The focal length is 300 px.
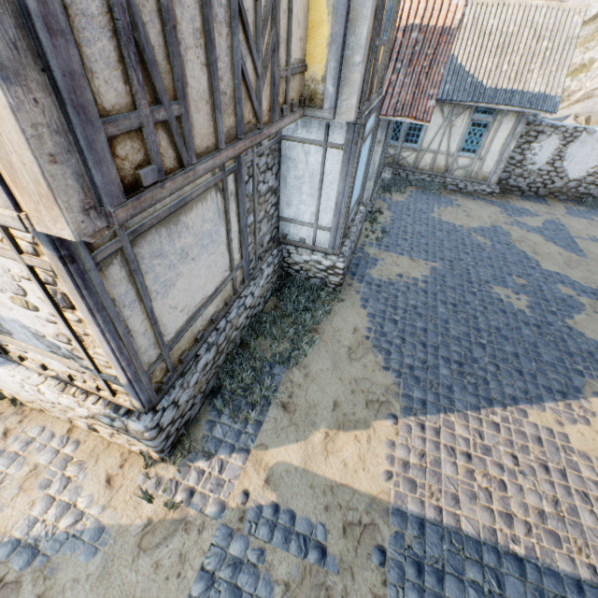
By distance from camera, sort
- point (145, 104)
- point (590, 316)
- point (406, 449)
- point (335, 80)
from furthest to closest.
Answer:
1. point (590, 316)
2. point (406, 449)
3. point (335, 80)
4. point (145, 104)

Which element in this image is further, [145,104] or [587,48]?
[587,48]

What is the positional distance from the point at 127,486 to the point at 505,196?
17100 millimetres

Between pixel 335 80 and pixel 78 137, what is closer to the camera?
pixel 78 137

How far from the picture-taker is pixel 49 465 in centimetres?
450

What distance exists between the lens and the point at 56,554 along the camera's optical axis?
3775 mm

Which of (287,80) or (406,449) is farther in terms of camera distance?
(406,449)

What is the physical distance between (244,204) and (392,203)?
9.01 meters

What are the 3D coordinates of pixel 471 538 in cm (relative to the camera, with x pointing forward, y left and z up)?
(419, -242, -336)

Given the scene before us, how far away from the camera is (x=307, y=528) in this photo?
13.6 ft

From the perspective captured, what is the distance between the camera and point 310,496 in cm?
443

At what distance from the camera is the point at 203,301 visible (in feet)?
15.8

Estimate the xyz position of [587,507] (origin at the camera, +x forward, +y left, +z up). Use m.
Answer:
(4.58, -4.41, -3.20)

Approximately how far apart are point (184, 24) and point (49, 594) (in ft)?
19.8

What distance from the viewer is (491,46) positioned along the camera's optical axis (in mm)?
11594

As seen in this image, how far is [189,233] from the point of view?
3.98m

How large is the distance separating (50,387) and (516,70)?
1710 centimetres

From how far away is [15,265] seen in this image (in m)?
2.80

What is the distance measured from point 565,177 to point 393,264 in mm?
11099

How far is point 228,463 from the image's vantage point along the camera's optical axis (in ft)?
15.4

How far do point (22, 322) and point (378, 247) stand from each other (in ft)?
28.9

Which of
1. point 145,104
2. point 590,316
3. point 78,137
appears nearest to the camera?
point 78,137

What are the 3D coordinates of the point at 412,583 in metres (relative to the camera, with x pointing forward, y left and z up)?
(3.80, -1.44, -3.62)
